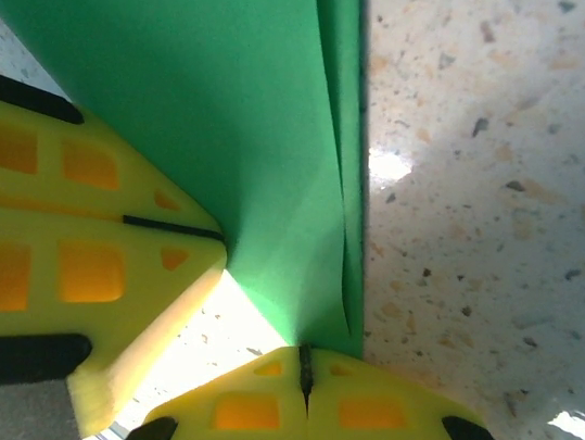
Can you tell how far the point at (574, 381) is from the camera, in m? 0.061 meters
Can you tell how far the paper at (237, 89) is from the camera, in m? 0.069 meters
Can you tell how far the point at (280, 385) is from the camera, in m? 0.073 meters
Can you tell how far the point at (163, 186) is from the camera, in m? 0.085 meters
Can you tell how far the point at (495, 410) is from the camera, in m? 0.072 meters
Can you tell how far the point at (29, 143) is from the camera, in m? 0.072 meters
